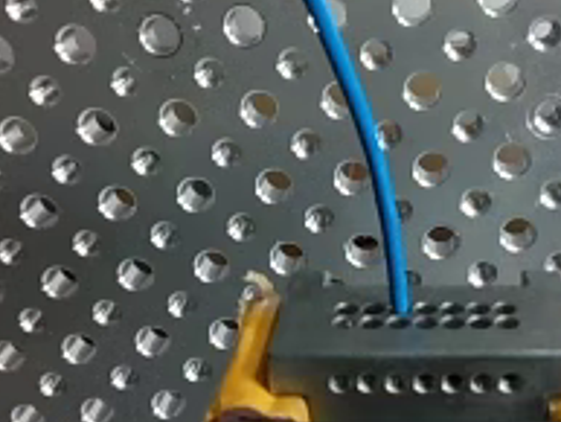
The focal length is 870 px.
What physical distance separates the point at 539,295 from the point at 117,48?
0.432 feet

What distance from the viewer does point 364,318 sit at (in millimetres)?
120

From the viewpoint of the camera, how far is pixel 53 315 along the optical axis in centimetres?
24.6

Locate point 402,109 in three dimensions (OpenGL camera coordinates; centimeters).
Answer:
(2.9, 2.5, -21.1)

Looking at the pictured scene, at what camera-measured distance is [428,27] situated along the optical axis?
0.665 feet

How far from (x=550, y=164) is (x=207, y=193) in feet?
0.286

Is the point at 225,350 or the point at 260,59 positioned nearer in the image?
the point at 260,59

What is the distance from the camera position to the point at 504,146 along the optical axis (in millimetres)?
212

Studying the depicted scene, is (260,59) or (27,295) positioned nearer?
(260,59)

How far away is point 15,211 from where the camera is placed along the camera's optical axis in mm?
236

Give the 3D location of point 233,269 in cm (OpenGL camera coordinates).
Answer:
(-1.2, -1.5, -23.3)

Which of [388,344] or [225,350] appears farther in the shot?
[225,350]

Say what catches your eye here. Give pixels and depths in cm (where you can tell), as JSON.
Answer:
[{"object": "blue cable", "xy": [353, 88]}, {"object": "dark grey connector", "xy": [425, 333], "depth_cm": 11.5}]

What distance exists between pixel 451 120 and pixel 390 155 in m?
0.017

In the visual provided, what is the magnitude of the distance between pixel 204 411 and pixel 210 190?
0.065 metres

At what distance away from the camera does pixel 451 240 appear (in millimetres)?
224

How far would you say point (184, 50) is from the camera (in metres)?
0.214

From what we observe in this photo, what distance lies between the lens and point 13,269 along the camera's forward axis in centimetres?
24.2
